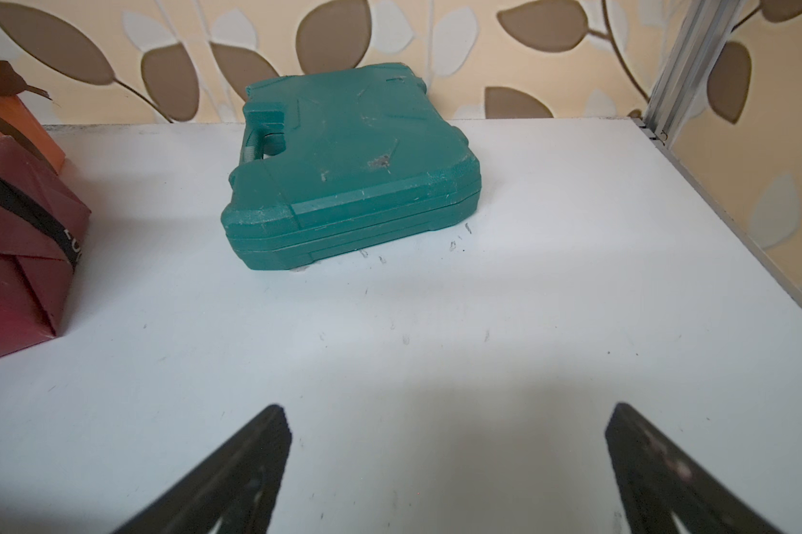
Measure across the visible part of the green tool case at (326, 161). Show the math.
Real size ~ 19.0 cm
Edge pixels: (231, 187), (455, 127)
Size in pixels = sqrt((455 - 231)**2 + (187 - 127)**2) = 232 px
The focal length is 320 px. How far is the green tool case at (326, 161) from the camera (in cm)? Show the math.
Distance from the camera = focal length * real size / size in pixels = 320 * 19.0 / 232 = 26.2 cm
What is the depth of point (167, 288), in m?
0.242
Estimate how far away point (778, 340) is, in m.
0.216
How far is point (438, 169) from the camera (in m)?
0.253
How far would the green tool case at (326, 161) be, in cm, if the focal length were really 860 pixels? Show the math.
Distance from the camera = focal length * real size / size in pixels = 860 * 19.0 / 232 = 70.4 cm
